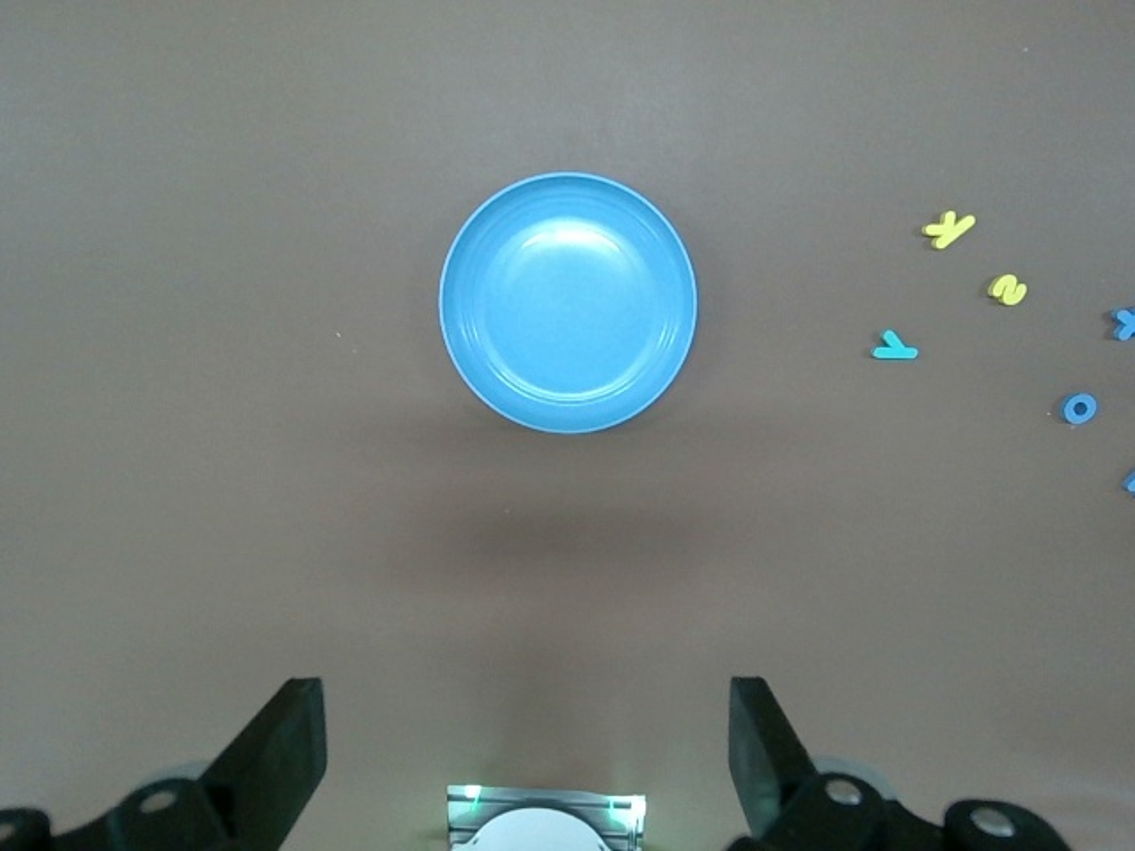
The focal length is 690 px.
will need to grip the blue plate, how wide is it
Reply in plain English. Answer: The blue plate: about 19.8cm.
What's the distance to the blue plate from the camera position? Reply in plain English. Answer: I'd say 54.1cm.
